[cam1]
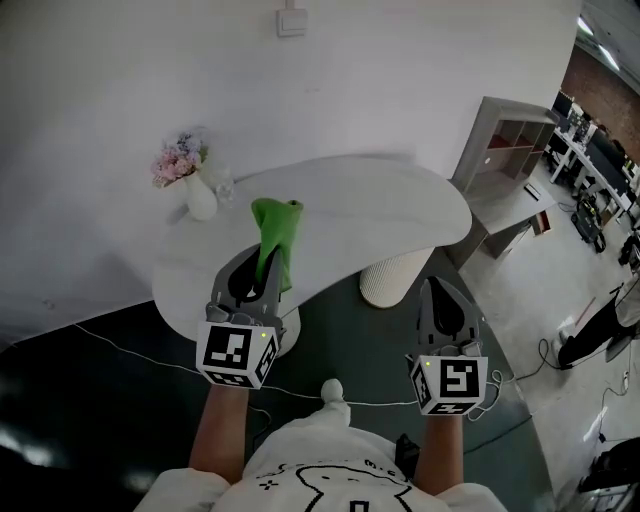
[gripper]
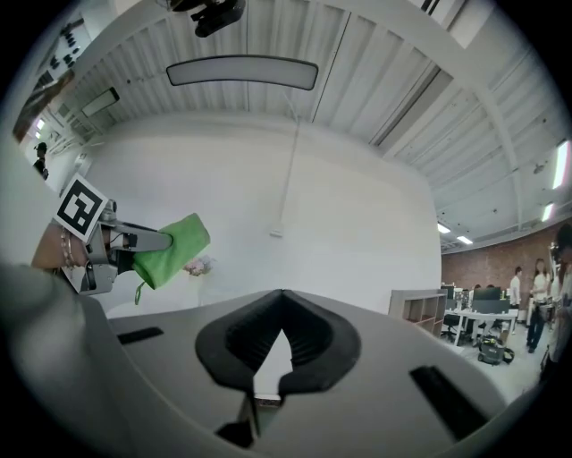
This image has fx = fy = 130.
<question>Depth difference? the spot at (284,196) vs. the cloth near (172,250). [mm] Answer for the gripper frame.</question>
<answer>766 millimeters</answer>
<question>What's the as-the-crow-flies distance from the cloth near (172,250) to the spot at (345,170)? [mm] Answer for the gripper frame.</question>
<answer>1312 millimeters</answer>
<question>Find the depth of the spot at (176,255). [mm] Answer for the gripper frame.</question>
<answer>207 millimeters</answer>
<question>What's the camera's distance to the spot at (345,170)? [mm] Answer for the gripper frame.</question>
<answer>1121 millimeters</answer>
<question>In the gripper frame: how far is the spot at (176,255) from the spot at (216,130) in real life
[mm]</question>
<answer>1395 millimeters</answer>
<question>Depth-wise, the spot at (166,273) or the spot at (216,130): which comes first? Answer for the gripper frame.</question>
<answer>the spot at (166,273)</answer>
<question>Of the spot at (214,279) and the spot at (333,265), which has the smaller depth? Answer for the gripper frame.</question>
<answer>the spot at (214,279)</answer>
